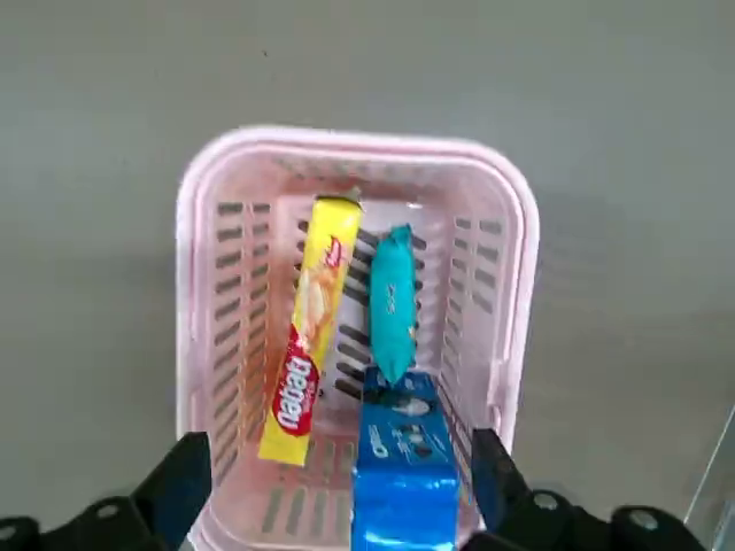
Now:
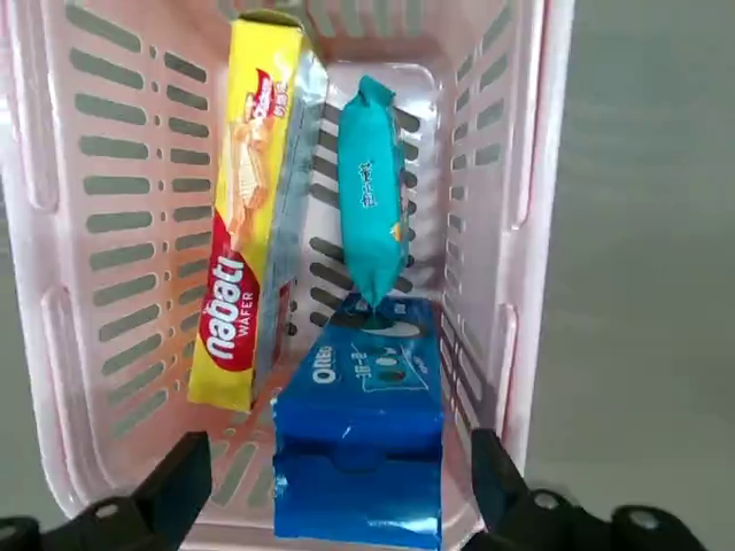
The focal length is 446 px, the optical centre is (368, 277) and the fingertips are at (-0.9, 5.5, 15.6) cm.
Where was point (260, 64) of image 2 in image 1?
[332, 232]
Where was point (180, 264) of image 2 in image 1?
[249, 352]
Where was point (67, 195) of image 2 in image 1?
[208, 326]
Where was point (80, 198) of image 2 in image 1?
[213, 324]
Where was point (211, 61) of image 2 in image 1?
[275, 197]
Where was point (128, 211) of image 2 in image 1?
[230, 324]
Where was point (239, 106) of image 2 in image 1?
[317, 258]
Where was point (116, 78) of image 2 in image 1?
[232, 236]
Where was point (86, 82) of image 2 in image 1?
[221, 248]
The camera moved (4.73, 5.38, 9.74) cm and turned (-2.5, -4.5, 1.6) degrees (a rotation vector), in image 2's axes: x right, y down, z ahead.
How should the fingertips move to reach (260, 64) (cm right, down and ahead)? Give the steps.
Same point in image 1: (332, 232)
Lens distortion: small
Corrected for the turn = (332, 232) rotated by (2.5, 4.5, -1.6) degrees = (365, 213)
Parallax in y = 213 - 64 = 149 px
Pixels from centre = 213 - 277 = -64 px
Depth = (focal length * move down - pixels from centre * move ahead) / parallax = (446 * 5.38 - (-64) * 9.74) / 149 = (2399.48 - (-623.36)) / 149 = 3022.84 / 149 = 20.3 cm
Right of the camera = (x - centre x) * depth / focal length = (260 - 368) * 20.3 / 446 = -4.9 cm
Down from the camera = (y - centre y) * depth / focal length = (64 - 277) * 20.3 / 446 = -9.7 cm
Offset = (right, down, depth) - fingertips = (-4.9, -9.7, 20.3) - (-0.9, 5.5, 15.6) = (-4.0, -15.2, 4.7) cm
Would the fingertips close on that exact spot? no
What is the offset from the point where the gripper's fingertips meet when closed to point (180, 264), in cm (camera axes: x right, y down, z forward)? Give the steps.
Same point in image 1: (249, 352)
Lens distortion: small
Corrected for the turn = (249, 352) rotated by (2.5, 4.5, -1.6) degrees = (288, 334)
Parallax in x = 288 - 180 = 108 px
Pixels from centre = 288 - 368 = -80 px
Depth = (focal length * move right - pixels from centre * move ahead) / parallax = (446 * 4.73 - (-80) * 9.74) / 108 = (2109.58 - (-779.2)) / 108 = 2888.78 / 108 = 26.7 cm
Right of the camera = (x - centre x) * depth / focal length = (180 - 368) * 26.7 / 446 = -11.3 cm
Down from the camera = (y - centre y) * depth / focal length = (264 - 277) * 26.7 / 446 = -0.8 cm
Offset = (right, down, depth) - fingertips = (-11.3, -0.8, 26.7) - (-0.9, 5.5, 15.6) = (-10.4, -6.3, 11.1) cm
Would the fingertips close on that exact spot? no
